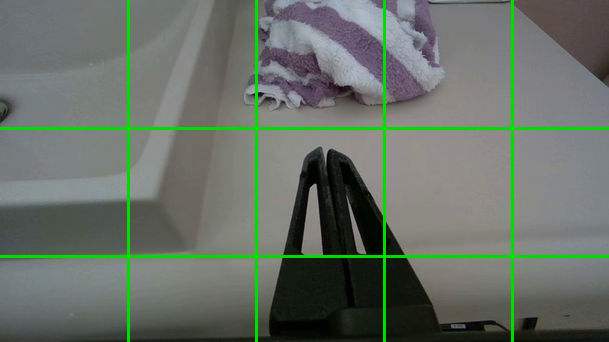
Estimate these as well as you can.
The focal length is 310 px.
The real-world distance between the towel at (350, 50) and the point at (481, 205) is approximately 15.2 cm.
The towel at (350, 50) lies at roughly 23.9 cm from the camera.
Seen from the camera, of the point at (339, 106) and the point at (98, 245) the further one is the point at (339, 106).
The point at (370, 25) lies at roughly 24.0 cm from the camera.
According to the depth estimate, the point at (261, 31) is 35.9 cm from the camera.
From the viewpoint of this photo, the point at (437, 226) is 20.8 cm away.
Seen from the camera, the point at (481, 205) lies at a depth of 21.9 cm.
